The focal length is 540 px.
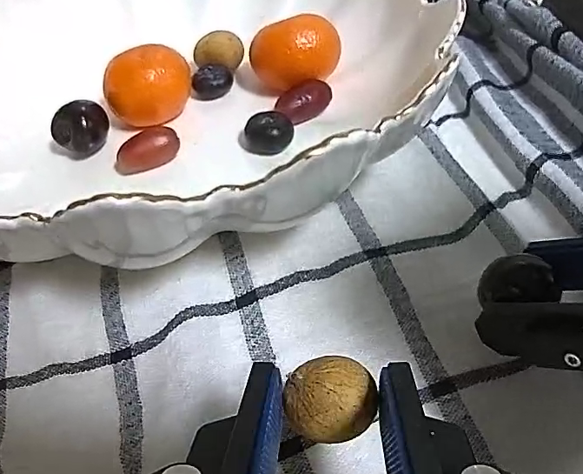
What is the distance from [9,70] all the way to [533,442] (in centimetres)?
31.9

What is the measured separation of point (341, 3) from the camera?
0.987 feet

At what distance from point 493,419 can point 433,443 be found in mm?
85

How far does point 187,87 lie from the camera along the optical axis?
0.26 m

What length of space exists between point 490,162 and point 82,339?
0.657 ft

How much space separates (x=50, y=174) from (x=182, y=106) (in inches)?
2.93

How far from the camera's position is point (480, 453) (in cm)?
15.1

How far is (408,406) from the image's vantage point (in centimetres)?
10.0

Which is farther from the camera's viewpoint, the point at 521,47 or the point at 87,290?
the point at 521,47

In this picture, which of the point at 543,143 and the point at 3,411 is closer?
the point at 3,411

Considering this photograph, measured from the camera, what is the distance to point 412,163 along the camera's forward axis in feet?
0.80

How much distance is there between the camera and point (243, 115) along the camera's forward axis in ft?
0.87

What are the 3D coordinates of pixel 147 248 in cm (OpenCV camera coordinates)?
(-4.5, 0.3, 16.3)

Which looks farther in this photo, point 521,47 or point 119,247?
point 521,47

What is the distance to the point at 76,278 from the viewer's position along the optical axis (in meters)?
0.21

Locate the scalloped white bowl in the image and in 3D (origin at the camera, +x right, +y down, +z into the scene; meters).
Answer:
(6, 225), at (-0.085, -0.003, 0.143)

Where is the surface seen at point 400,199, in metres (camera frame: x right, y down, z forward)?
(0.048, -0.016, 0.229)

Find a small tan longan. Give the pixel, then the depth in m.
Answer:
(329, 399), 0.116 m

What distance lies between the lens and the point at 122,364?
0.18 meters
